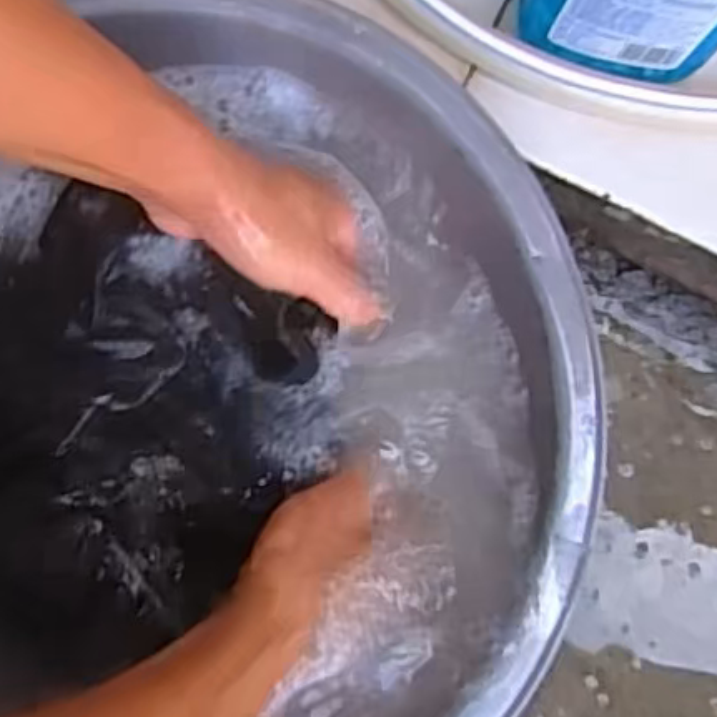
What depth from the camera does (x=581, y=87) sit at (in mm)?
441

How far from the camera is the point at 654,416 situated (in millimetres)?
498

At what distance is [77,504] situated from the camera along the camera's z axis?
0.440 metres

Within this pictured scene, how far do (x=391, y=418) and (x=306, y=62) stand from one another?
16.5cm

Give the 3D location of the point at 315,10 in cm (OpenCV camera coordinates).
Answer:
(-1.9, -15.5, 40.5)

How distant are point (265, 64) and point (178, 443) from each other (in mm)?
177

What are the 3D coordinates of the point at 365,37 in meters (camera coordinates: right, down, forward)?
(0.003, -0.143, 0.405)

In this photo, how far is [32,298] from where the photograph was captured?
445 mm

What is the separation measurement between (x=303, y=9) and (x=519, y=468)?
21.8cm

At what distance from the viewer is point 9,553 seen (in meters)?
0.435

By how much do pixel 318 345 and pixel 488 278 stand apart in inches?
3.22

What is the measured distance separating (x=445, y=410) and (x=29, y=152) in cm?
20.6

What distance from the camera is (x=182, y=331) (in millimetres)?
441

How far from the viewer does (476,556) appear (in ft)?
1.357

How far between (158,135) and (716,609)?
347 mm

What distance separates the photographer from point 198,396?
44.7 cm

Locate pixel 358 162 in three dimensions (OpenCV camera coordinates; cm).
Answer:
(0.0, -9.4, 44.3)

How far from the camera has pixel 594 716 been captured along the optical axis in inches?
19.37
